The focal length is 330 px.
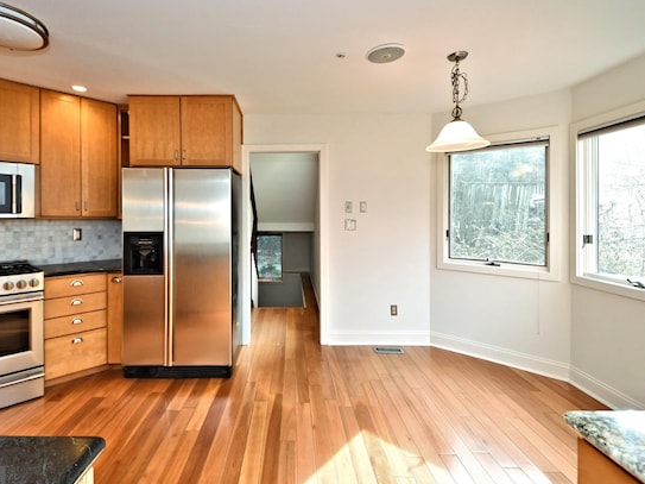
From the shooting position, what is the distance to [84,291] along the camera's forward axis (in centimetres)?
271

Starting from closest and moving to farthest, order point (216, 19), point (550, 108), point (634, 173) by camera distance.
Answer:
point (216, 19) < point (634, 173) < point (550, 108)

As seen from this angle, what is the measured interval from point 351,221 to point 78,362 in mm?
2832

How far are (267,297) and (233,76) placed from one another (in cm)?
562

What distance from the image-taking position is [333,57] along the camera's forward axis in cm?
231

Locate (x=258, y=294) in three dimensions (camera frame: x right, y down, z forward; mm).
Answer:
(-1435, 1147, 7285)

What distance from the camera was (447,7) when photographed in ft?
5.90

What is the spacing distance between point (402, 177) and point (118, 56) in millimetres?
2765

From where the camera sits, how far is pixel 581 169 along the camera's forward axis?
9.39 ft

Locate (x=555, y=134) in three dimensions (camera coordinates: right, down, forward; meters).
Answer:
(1.99, -0.92, 3.00)

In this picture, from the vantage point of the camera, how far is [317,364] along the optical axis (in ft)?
10.5

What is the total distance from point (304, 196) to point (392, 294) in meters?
2.90

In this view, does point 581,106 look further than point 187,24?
Yes

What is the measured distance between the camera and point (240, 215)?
11.3 ft

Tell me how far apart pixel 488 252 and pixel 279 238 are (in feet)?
17.3

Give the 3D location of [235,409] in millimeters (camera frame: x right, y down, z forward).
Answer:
(-634, 1208, 2394)

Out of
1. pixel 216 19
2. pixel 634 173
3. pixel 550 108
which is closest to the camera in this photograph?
pixel 216 19

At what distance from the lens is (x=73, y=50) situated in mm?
2110

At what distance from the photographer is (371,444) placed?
2.07 meters

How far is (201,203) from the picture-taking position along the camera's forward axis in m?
2.79

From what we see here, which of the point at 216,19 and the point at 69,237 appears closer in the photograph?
the point at 216,19

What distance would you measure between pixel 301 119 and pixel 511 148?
6.84 ft

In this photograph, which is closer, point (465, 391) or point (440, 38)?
point (440, 38)
